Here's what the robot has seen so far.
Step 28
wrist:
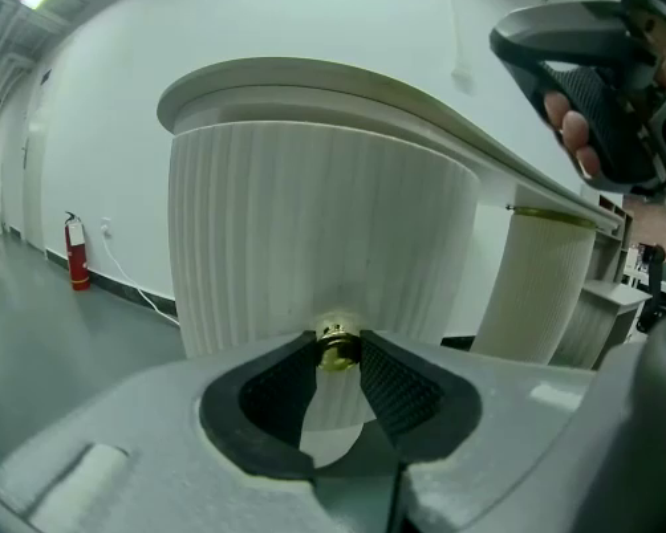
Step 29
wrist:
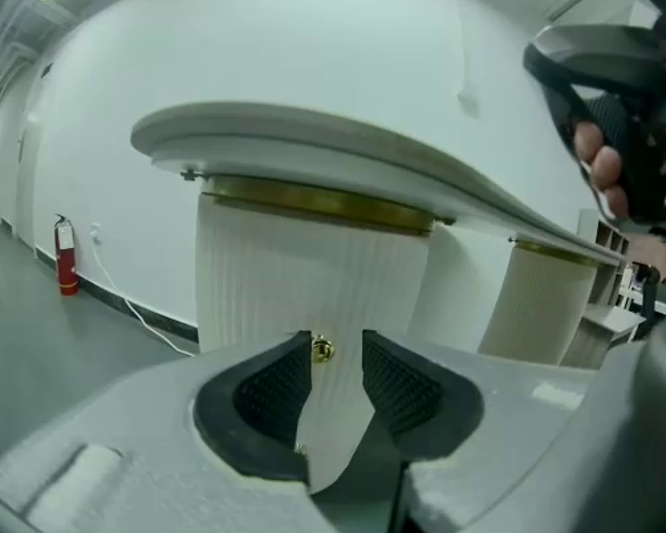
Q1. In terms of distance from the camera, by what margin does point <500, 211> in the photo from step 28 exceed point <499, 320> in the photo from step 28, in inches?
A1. 6.5

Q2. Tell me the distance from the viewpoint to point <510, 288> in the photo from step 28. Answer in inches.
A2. 19.4

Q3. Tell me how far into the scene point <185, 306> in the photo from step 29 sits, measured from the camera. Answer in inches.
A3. 32.2

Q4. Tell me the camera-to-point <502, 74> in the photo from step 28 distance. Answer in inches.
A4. 19.2

